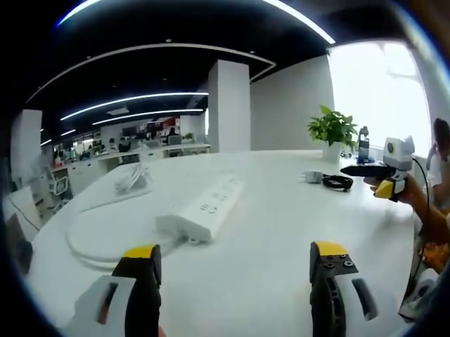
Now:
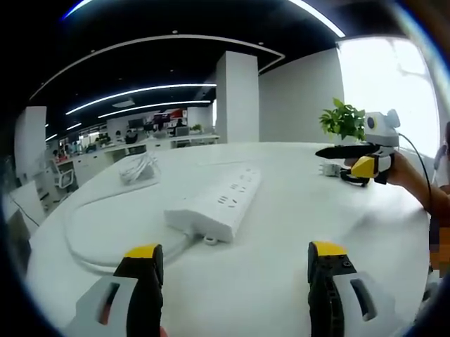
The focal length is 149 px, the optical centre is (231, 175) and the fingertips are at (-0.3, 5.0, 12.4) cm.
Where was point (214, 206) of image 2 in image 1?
[197, 212]
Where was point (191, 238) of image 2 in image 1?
[178, 239]
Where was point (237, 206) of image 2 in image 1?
[217, 212]
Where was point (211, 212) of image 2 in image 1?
[194, 217]
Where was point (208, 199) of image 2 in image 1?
[193, 206]
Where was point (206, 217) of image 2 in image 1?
[191, 222]
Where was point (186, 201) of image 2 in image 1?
[175, 208]
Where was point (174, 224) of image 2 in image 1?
[164, 228]
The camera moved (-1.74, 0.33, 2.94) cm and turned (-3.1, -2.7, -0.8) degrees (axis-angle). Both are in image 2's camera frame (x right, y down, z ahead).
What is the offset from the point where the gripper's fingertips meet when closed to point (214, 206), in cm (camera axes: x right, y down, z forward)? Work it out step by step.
Same point in image 1: (197, 212)
Lens distortion: small
Without the rotation = (197, 212) rotated by (3.1, 2.7, 0.8) degrees = (204, 203)
Shift in x = 204 - 214 = -10 px
Pixels from centre = 204 - 231 = -27 px
Depth = (focal length * move right - pixels from centre * move ahead) / shift = (149 * (-1.74) - (-27) * 2.94) / (-10) = (-259.26 - (-79.38)) / (-10) = -179.88 / (-10) = 18.0 cm
Right of the camera: about -2.2 cm
Down from the camera: about 3.7 cm
From the fingertips = (right, down, depth) - fingertips = (-2.2, 3.7, 18.0) - (-0.3, 5.0, 12.4) = (-1.9, -1.3, 5.6) cm
Would closing now pinch that exact spot? no
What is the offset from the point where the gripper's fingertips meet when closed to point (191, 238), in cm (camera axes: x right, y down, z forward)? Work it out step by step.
Same point in image 1: (178, 239)
Lens distortion: too large to triangulate
Estimated depth: about 15.5 cm
Right of the camera: about -4.6 cm
Down from the camera: about 7.1 cm
From the fingertips = (right, down, depth) - fingertips = (-4.6, 7.1, 15.5) - (-0.3, 5.0, 12.4) = (-4.3, 2.1, 3.1) cm
Would closing now pinch that exact spot? no
